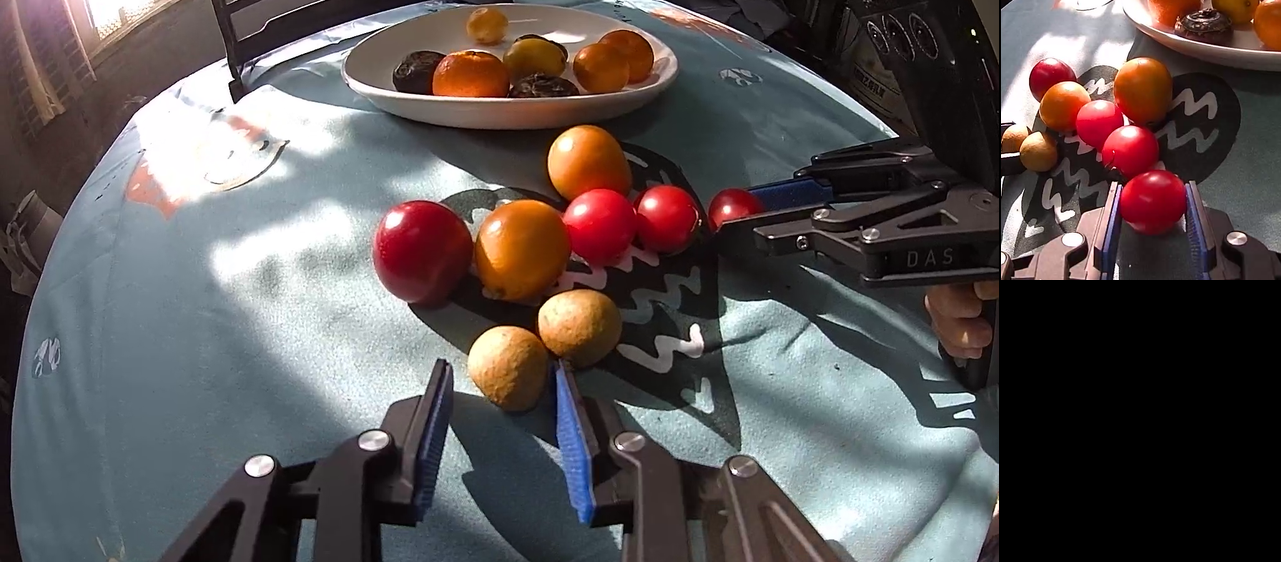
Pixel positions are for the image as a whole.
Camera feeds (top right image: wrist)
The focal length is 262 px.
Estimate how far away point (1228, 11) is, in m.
0.181
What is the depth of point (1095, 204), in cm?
14.3
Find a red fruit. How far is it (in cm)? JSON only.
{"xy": [1153, 199], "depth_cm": 10.6}
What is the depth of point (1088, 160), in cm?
16.5
